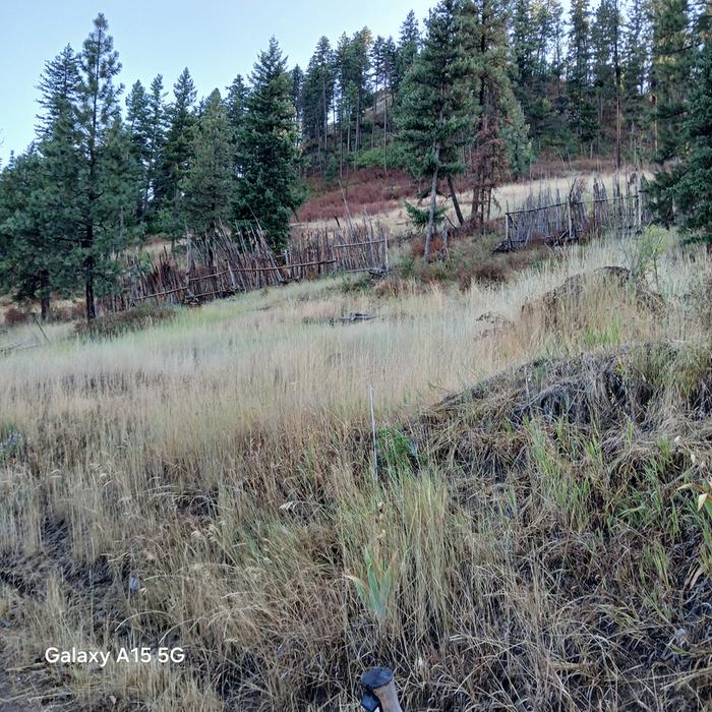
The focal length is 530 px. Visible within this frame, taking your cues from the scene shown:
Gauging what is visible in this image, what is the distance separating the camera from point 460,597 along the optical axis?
206 centimetres

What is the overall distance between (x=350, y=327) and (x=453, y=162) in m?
12.5

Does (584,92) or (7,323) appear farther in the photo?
(584,92)

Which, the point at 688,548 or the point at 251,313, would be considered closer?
the point at 688,548

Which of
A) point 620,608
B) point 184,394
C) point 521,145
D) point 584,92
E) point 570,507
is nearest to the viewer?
point 620,608

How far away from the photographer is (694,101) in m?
11.1

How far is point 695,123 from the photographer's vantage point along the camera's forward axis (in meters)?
10.7

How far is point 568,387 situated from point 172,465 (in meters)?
2.66

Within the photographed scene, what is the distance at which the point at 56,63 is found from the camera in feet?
112

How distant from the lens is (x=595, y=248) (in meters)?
7.06

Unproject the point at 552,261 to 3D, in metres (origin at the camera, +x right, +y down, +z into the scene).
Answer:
(3.36, -1.61, 9.03)

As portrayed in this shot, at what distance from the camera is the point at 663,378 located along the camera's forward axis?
2643 millimetres

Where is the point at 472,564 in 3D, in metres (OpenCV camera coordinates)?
(0.46, 0.83, 2.11)

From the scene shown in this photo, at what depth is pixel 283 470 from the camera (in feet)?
10.7

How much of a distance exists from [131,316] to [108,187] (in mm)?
3742

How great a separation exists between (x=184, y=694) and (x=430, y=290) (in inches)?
411

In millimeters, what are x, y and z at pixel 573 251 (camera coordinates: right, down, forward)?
(3081, -1479, 7500)

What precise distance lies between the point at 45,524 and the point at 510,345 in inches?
144

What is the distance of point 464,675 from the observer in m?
1.79

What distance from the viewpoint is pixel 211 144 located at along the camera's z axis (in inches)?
977

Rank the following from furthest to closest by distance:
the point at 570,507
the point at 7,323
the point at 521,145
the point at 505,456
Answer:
the point at 521,145 > the point at 7,323 > the point at 505,456 > the point at 570,507

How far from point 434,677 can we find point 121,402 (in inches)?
179

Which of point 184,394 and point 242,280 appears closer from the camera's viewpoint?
point 184,394
